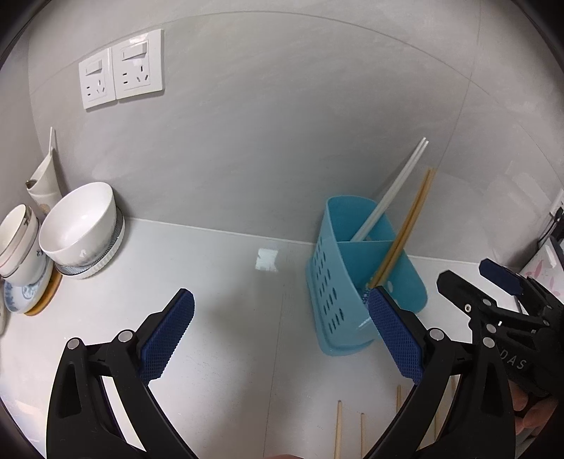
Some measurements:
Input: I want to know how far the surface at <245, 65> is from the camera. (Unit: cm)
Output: 17.9
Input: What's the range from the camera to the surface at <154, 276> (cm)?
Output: 28.9
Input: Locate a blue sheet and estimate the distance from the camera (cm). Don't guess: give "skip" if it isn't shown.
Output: skip
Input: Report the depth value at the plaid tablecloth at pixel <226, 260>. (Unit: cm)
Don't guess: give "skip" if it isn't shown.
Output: skip
